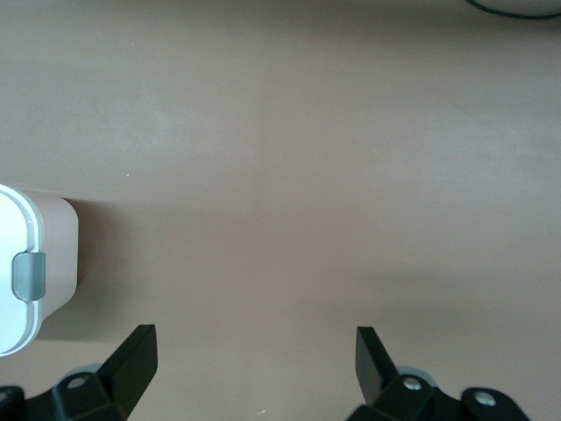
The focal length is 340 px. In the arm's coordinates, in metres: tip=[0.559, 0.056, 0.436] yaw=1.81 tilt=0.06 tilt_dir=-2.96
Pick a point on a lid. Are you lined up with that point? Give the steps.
Lid: pixel (22, 258)
Spot straight below the gripper: (273, 231)
Offset right in the image: about -0.330 m
Offset up in the image: about -0.013 m
Image right, in the arm's axes = (cos(yaw), sin(yaw)) = (cos(1.81), sin(1.81)) = (-0.237, 0.972)
Image up, in the arm's axes = (-sin(yaw), cos(yaw)) = (-0.972, -0.237)
Move = offset right * image right + offset up * image up = -0.330 * (-0.237, 0.972) + (-0.013) * (-0.972, -0.237) = (0.091, -0.318) m
Goal = tip + move = (0.559, 0.056) + (0.091, -0.318) = (0.650, -0.262) m
Length of the move = sqrt(0.091^2 + (-0.318)^2) = 0.331 m
Lined up (within 0.02 m)? 0.331 >= 0.02, so no
